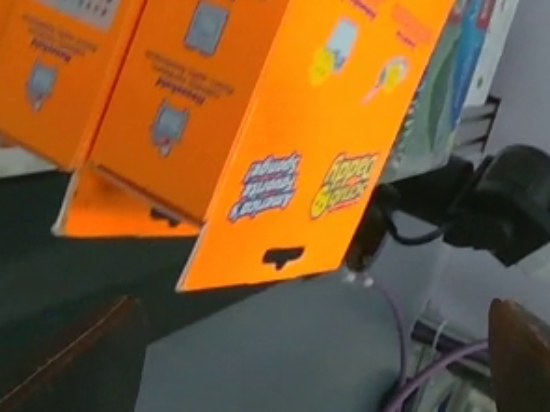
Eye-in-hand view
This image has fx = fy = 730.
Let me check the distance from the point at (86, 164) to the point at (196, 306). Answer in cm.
Estimated: 25.1 cm.
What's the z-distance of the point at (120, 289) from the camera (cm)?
It's roughly 37.1 cm from the lens.
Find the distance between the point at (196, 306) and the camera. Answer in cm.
I'd say 44.1 cm.
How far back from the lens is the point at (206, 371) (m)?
It's 0.483 m away.
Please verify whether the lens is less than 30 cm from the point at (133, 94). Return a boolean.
True
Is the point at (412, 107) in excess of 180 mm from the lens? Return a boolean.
True
